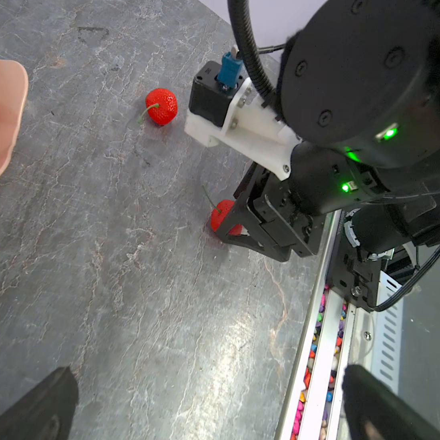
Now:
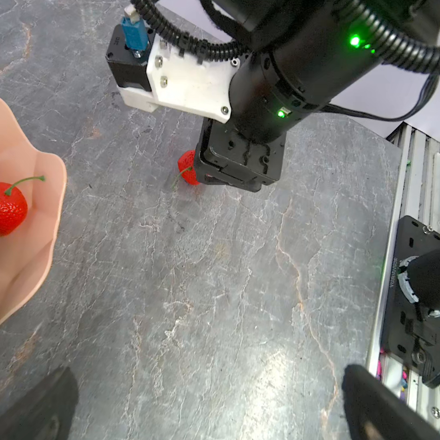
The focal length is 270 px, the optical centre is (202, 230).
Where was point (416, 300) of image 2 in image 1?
[358, 244]
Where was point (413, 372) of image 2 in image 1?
[351, 304]
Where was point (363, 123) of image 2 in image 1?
hidden
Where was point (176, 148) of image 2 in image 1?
[144, 90]
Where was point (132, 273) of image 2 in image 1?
[95, 199]
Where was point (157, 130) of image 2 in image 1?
[125, 70]
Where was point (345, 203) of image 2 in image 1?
hidden
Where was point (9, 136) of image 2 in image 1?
out of view
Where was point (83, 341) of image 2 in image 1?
[41, 256]
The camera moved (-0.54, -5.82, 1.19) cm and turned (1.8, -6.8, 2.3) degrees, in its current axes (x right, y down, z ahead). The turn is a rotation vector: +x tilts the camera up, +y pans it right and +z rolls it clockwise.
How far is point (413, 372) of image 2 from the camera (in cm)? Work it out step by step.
In image 1: (351, 304)
Lens distortion: small, but non-square pixels can throw off triangulation
Depth by eye ≈ 29.7 cm
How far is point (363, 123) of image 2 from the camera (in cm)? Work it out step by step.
In image 1: hidden, so can't triangulate
Depth by eye ≈ 48.7 cm
